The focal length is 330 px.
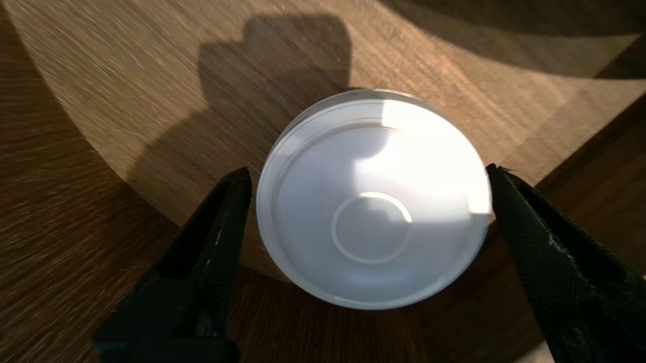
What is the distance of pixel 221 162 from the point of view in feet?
0.54

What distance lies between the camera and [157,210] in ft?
0.58

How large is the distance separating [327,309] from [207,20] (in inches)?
5.89

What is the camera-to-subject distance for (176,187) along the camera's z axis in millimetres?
173

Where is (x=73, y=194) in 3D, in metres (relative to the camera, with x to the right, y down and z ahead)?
(-0.110, 0.004, 0.145)

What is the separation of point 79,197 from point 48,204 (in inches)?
0.55

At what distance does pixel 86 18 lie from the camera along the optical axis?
0.14 meters

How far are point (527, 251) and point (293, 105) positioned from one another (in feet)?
0.35

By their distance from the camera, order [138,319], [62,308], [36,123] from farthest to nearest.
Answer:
[36,123] > [62,308] > [138,319]

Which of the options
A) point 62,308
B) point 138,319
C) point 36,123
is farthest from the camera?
point 36,123

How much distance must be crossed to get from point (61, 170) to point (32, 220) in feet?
0.10

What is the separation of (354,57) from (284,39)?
0.03 m

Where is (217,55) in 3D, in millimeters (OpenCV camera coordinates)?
(-47, -57, 145)

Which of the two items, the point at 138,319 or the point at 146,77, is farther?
the point at 146,77

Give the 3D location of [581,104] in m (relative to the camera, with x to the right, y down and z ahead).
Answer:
(0.110, -0.034, 0.139)

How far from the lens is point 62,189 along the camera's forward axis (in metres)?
0.14

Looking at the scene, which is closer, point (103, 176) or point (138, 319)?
point (138, 319)

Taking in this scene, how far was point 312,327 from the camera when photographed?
162mm

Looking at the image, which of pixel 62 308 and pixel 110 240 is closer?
pixel 62 308

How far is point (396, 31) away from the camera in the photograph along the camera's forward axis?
0.14m

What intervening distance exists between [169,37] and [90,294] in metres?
0.11

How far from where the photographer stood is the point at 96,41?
14.8 centimetres

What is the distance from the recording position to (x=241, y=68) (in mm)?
146
